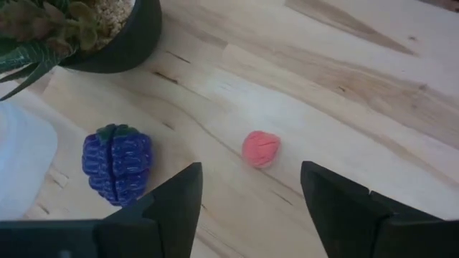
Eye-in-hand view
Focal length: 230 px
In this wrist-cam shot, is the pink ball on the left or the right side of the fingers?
Right.

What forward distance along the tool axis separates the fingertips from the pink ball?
Around 5.5 cm.

